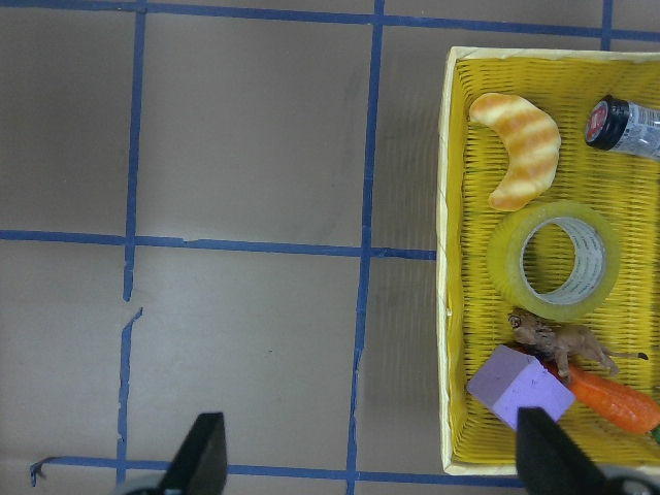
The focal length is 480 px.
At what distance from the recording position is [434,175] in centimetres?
48.9

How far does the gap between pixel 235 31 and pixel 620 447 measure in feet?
1.827

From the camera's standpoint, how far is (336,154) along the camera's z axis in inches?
19.21

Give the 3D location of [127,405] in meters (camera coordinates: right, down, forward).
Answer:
(-0.213, 0.164, 0.500)

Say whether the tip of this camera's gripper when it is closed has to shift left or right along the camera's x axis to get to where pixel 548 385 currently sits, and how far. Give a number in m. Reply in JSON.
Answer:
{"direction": "right", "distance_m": 0.182}

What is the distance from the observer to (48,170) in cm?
49.0

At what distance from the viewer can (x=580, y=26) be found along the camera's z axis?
0.482 m

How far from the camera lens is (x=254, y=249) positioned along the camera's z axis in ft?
1.615

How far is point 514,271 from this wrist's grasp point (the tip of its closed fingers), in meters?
0.320

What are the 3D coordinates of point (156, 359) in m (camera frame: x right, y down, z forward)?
(-0.182, 0.115, 0.498)

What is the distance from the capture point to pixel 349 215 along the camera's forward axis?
0.491 meters

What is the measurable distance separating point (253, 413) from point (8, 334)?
26.8cm

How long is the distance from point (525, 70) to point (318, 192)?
0.742 feet

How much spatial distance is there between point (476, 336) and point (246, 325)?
0.236m

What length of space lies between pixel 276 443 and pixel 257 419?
0.033 meters

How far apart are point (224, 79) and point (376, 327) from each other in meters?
0.297

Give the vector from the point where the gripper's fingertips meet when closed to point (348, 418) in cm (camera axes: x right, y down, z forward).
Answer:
(0.5, 11.9, 33.9)

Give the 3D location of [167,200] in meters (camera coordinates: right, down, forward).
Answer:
(-0.168, -0.050, 0.491)

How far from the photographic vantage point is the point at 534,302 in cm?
44.1

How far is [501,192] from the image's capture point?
46.6cm

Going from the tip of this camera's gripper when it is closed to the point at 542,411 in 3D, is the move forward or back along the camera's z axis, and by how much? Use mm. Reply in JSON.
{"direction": "back", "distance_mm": 21}

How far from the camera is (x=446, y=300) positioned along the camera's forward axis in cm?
42.6
